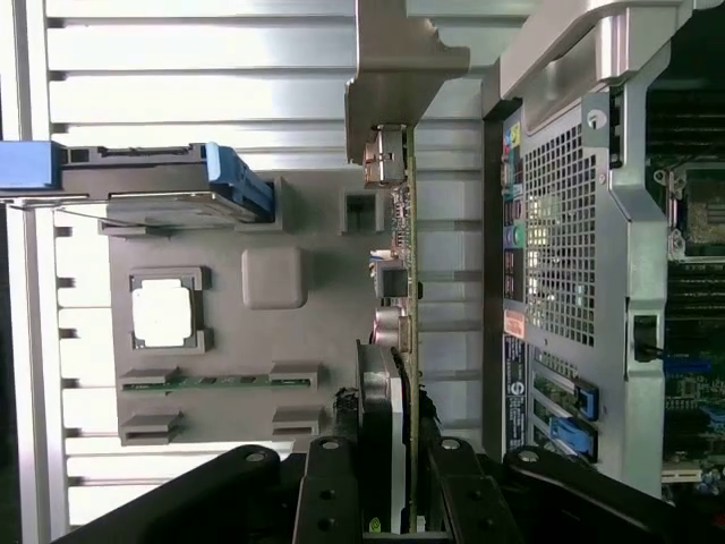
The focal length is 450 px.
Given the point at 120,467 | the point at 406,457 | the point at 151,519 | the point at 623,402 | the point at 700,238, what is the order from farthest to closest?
1. the point at 120,467
2. the point at 700,238
3. the point at 623,402
4. the point at 406,457
5. the point at 151,519

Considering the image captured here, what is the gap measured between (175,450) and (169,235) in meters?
0.172

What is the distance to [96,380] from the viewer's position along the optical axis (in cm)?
35.4

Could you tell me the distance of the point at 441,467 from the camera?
98 mm

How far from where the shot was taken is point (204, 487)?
0.089 metres

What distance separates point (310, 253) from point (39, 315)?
0.731ft

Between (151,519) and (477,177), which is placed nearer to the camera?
(151,519)

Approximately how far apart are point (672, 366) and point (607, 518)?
12.58 inches

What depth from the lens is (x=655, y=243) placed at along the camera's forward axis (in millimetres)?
185

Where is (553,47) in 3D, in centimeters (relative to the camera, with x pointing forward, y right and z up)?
(21.9, 9.5, 11.4)

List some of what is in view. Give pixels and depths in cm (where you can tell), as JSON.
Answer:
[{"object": "holder", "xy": [305, 330], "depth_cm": 34.9}, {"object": "gpu", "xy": [400, 262]}]

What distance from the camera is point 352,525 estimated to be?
0.076m

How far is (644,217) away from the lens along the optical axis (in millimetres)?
186

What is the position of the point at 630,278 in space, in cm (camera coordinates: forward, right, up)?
(18.5, 11.3, 0.0)

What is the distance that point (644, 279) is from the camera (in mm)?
185

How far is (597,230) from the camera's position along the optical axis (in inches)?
8.17

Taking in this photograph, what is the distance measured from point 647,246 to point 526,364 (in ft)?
0.573

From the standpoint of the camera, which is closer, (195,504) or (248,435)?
(195,504)
